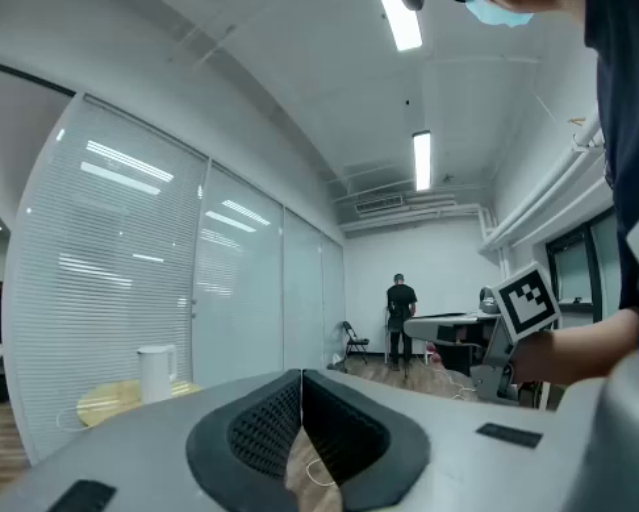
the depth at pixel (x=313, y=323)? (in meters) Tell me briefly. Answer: Approximately 2.90 m.
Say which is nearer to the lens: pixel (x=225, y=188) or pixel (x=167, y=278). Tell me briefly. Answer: Pixel (x=167, y=278), it seems.
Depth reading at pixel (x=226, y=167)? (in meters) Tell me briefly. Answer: Its depth is about 1.70 m.
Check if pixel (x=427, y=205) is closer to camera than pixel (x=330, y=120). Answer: no
